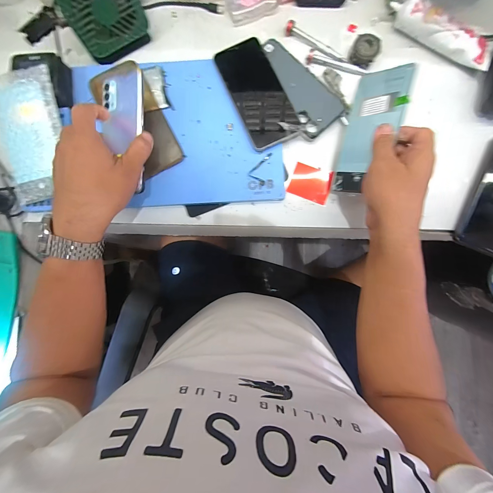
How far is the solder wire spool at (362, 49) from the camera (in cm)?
37.9
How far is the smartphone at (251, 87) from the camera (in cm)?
37.8
